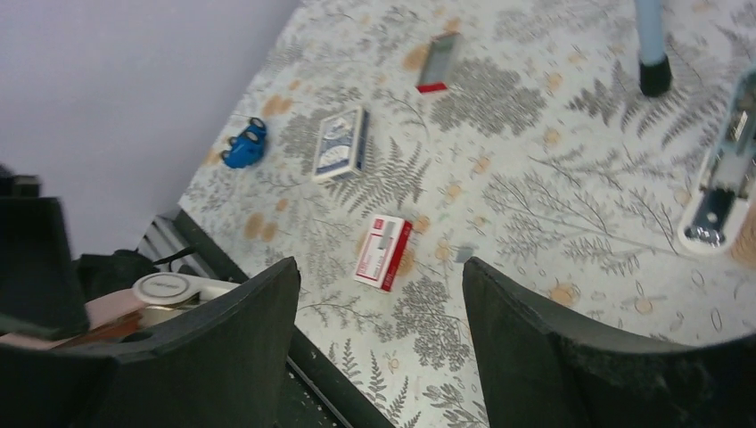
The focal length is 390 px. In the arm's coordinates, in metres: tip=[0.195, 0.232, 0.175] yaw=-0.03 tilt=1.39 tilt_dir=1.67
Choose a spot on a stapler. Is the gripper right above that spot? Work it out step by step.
Stapler: pixel (723, 192)
Where the gripper would land: (524, 334)
Offset right in the image ≈ 0.133 m
Offset up in the image ≈ 0.064 m
Image right, in the arm's axes = (cos(yaw), sin(yaw)) = (cos(-0.03), sin(-0.03)) = (1.000, -0.030)
Image up, in the arm's axes = (-sin(yaw), cos(yaw)) = (0.030, 1.000)
Move = offset right × image right + offset up × image up = 0.133 × (1.000, -0.030) + 0.064 × (0.030, 1.000) = (0.135, 0.060) m
Goal = tip + move = (0.195, 0.232) + (0.135, 0.060) = (0.330, 0.292) m
Distance to move = √(0.135² + 0.060²) = 0.148 m
Lined up (within 0.02 m)? 0.148 ≥ 0.02, so no
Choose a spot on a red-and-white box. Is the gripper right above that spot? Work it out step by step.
Red-and-white box: pixel (382, 251)
Where the gripper would land: (524, 334)
Offset right in the image ≈ -0.112 m
Offset up in the image ≈ 0.085 m
Image right, in the arm's axes = (cos(yaw), sin(yaw)) = (cos(-0.03), sin(-0.03)) = (1.000, -0.030)
Image up, in the arm's axes = (-sin(yaw), cos(yaw)) = (0.030, 1.000)
Move = offset right × image right + offset up × image up = -0.112 × (1.000, -0.030) + 0.085 × (0.030, 1.000) = (-0.109, 0.088) m
Goal = tip + move = (0.195, 0.232) + (-0.109, 0.088) = (0.086, 0.320) m
Distance to move = √((-0.109)² + 0.088²) = 0.140 m
Lined up (within 0.02 m)? 0.140 ≥ 0.02, so no
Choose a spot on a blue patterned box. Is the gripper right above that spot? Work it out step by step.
Blue patterned box: pixel (340, 153)
Where the gripper would land: (524, 334)
Offset right in the image ≈ -0.168 m
Offset up in the image ≈ 0.218 m
Image right, in the arm's axes = (cos(yaw), sin(yaw)) = (cos(-0.03), sin(-0.03)) = (1.000, -0.030)
Image up, in the arm's axes = (-sin(yaw), cos(yaw)) = (0.030, 1.000)
Move = offset right × image right + offset up × image up = -0.168 × (1.000, -0.030) + 0.218 × (0.030, 1.000) = (-0.161, 0.223) m
Goal = tip + move = (0.195, 0.232) + (-0.161, 0.223) = (0.034, 0.455) m
Distance to move = √((-0.161)² + 0.223²) = 0.275 m
Lined up (within 0.02 m)? 0.275 ≥ 0.02, so no
